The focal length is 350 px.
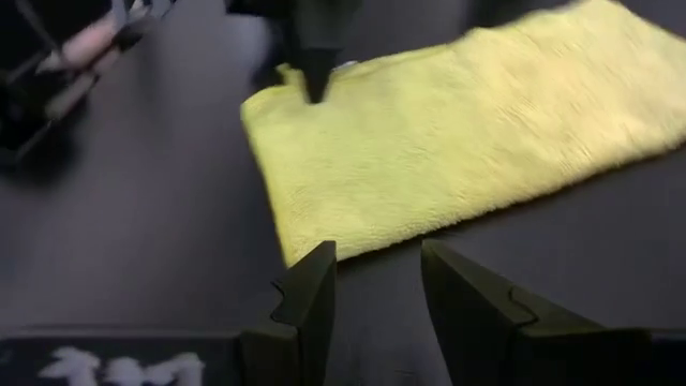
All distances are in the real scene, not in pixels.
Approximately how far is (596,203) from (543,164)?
33 millimetres

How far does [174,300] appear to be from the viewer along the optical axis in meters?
0.17

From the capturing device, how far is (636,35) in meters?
0.24

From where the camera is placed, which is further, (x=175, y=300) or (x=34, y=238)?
(x=34, y=238)

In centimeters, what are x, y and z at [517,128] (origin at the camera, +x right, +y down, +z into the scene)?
(9.9, -3.8, 20.0)

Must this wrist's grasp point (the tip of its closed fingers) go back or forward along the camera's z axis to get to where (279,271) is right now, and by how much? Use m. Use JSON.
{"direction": "forward", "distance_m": 0.065}

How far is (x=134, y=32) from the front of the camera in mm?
335

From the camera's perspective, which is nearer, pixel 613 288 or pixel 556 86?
pixel 613 288

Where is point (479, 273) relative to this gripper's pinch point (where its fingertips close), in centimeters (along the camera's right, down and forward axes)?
(2.0, 0.0, -2.9)

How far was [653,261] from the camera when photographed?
0.522 feet

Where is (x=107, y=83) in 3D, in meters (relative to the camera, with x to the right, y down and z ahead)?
(-0.199, -0.094, 0.289)

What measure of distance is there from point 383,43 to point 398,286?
0.674 feet

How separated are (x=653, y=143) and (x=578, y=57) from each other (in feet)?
0.26

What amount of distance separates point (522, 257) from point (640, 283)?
0.161 feet

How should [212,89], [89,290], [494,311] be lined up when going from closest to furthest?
[494,311]
[89,290]
[212,89]

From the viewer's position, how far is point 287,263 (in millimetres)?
170

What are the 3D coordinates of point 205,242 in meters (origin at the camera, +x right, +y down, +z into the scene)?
(-0.076, 0.026, 0.189)

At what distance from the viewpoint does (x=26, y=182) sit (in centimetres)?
22.9

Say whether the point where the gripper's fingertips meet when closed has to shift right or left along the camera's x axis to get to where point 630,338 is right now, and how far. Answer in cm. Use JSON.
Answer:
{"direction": "right", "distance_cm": 2.0}

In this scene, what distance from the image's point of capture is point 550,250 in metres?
0.17

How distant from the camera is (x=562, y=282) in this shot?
0.516 ft

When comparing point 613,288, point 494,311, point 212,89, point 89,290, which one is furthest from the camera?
point 212,89

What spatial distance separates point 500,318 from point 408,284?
0.10 m

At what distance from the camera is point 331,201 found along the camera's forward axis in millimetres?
183

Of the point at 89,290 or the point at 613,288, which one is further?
the point at 89,290

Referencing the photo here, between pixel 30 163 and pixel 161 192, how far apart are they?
112mm

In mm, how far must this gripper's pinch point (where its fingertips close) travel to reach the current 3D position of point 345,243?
60
